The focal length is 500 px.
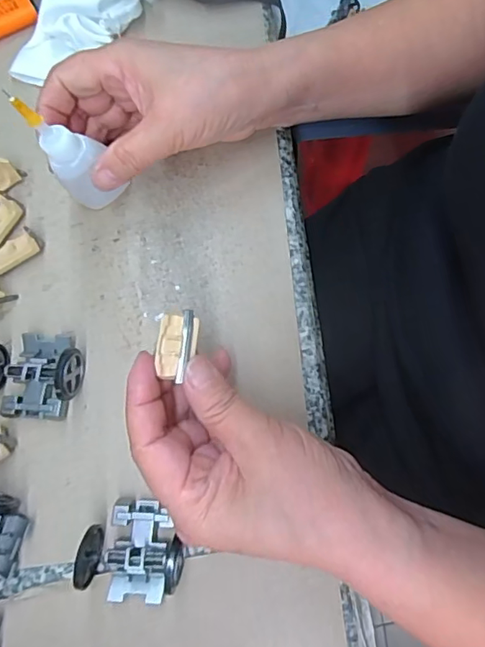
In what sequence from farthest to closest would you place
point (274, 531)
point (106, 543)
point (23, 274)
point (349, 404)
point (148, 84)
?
point (349, 404) → point (23, 274) → point (106, 543) → point (148, 84) → point (274, 531)

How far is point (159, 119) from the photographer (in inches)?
10.19

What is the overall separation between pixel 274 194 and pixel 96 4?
6.73 inches

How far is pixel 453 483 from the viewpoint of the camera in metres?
0.29

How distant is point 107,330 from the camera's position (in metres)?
0.31

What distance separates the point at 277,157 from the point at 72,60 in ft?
0.42

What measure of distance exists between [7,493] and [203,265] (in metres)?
0.16

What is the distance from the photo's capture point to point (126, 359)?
304 mm

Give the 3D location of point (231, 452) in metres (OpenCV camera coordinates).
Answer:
(-0.001, 0.054, 0.233)

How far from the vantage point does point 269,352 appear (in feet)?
0.97

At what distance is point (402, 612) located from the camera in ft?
0.74

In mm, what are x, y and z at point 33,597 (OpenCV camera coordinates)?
(-102, 134, 295)

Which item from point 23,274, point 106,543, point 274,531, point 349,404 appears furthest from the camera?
point 349,404

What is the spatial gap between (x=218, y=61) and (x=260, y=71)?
2.3 centimetres

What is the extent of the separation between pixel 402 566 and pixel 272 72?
250 millimetres

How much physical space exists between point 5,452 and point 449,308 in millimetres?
259

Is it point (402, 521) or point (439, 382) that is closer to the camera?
point (402, 521)

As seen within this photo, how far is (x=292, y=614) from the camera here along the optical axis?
277 mm

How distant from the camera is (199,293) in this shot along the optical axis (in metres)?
0.31

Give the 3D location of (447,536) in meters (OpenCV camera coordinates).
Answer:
(0.099, 0.097, 0.240)

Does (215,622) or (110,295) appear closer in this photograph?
(215,622)

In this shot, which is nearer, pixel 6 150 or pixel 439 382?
pixel 439 382

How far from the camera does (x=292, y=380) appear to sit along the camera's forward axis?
0.29m
